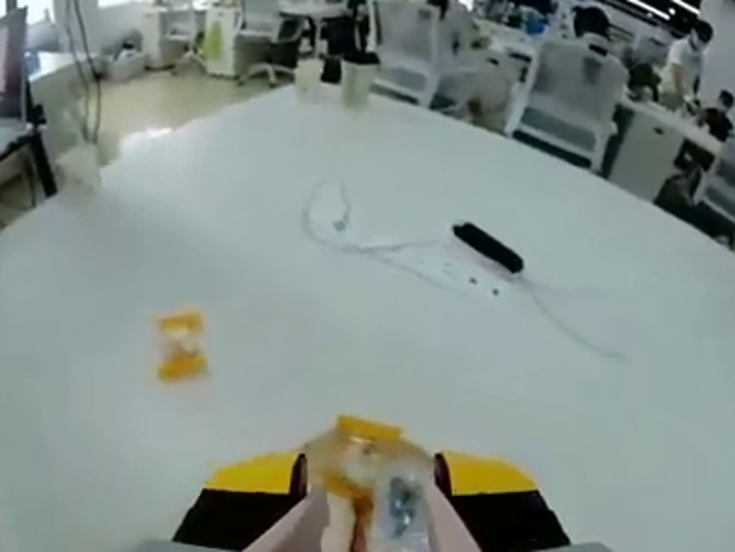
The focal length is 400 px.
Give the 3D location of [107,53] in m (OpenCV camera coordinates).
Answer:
(-3.002, -2.547, 3.292)

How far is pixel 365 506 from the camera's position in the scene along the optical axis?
0.272 meters

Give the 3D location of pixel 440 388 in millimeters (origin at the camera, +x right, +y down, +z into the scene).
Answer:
(73, 112, 380)

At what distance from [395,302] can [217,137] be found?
1.772ft

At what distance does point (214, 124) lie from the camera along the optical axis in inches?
31.10

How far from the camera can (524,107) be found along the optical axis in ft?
5.539

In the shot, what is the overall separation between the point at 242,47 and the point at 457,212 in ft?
11.714

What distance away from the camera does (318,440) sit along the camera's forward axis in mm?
297

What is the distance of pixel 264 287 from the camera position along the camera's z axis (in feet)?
1.487

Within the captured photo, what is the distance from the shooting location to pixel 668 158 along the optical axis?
1976 millimetres

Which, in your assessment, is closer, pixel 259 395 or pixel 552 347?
pixel 259 395

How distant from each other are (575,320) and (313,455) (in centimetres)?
37.5

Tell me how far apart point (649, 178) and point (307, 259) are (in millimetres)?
2633

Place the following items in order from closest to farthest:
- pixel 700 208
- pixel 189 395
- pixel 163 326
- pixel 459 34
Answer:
pixel 189 395
pixel 163 326
pixel 459 34
pixel 700 208

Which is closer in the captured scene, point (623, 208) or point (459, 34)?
point (623, 208)

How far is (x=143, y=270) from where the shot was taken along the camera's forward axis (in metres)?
0.445

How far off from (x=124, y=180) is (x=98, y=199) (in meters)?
0.064

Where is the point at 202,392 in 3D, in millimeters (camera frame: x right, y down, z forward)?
(-156, 110, 342)

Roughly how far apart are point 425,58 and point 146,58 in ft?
11.905

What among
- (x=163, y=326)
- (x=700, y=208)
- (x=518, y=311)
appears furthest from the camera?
(x=700, y=208)

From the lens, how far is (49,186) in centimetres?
71.1

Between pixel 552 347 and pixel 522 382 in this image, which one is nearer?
pixel 522 382

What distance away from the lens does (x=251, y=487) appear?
0.263 ft
